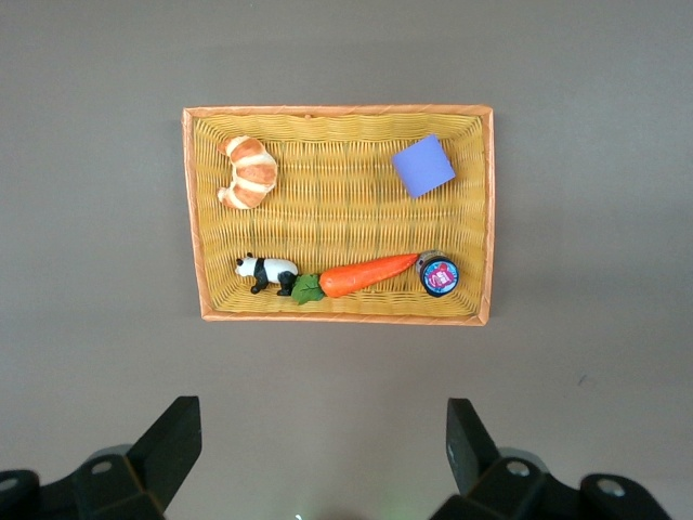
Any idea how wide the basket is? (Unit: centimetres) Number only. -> 27.7
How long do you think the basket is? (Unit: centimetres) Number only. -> 39.9
